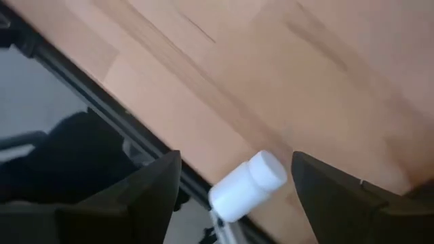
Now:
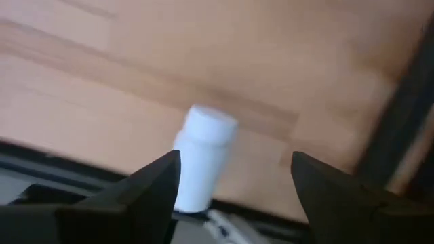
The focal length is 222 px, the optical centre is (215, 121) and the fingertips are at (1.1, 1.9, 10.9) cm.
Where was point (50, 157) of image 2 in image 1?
[127, 113]
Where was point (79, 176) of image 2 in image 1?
[135, 132]
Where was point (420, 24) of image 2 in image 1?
out of view
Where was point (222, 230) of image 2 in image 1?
[220, 221]
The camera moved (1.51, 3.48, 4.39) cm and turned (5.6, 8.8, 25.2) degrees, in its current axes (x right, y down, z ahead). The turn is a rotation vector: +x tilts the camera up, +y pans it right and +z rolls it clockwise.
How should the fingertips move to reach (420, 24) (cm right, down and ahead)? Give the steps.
Same point in image 1: out of view, so can't triangulate
Estimated depth ≈ 16.0 cm
Right of the camera ≈ 14.9 cm
Down from the camera ≈ -7.1 cm
From the fingertips = (right, down, depth) − fingertips = (14.9, -7.1, 16.0) − (1.1, 1.9, 10.9) = (13.8, -9.0, 5.1) cm
If I closed now, would that point be between the fingertips? no
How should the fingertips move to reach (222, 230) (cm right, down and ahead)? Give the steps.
Same point in image 1: (220, 221)
Lens distortion: small
With the camera's turn undone = (220, 221) rotated by (-5.6, -8.8, -25.2) degrees = (235, 242)
Parallax in x = 235 − 222 = 13 px
Pixels from centre = 235 − 215 = 20 px
Depth = (focal length × move right − pixels from centre × move ahead) / parallax = (222 × 1.51 − 20 × 4.39) / 13 = (335.22 − 87.8) / 13 = 247.42 / 13 = 19.0 cm
Right of the camera = (x − centre x) × depth / focal length = (222 − 215) × 19.0 / 222 = 0.6 cm
Down from the camera = (y − centre y) × depth / focal length = (230 − 121) × 19.0 / 222 = 9.3 cm
From the fingertips = (right, down, depth) − fingertips = (0.6, 9.3, 19.0) − (1.1, 1.9, 10.9) = (-0.5, 7.4, 8.1) cm
If I closed now, would that point be between the fingertips? no
